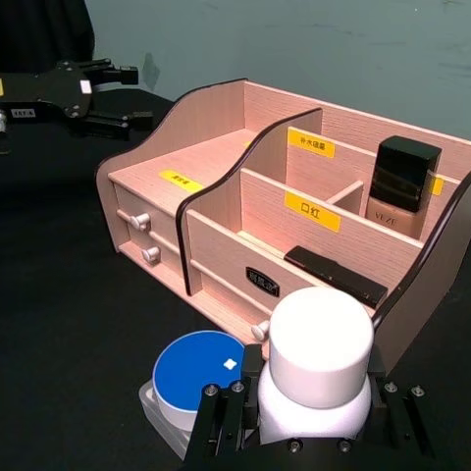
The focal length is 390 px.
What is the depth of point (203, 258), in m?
0.298
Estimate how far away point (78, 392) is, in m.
0.258
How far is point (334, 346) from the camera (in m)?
0.120
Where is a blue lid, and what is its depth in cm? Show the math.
Pixel: (205, 357)
Edge pixels: (159, 394), (235, 338)
Apparent size = sqrt((235 - 159)**2 + (394 - 338)**2) = 94 px
Actual size ~ 5.1 cm
Depth = focal length * actual size / apparent size = 390 * 5.1 / 94 = 21.2 cm
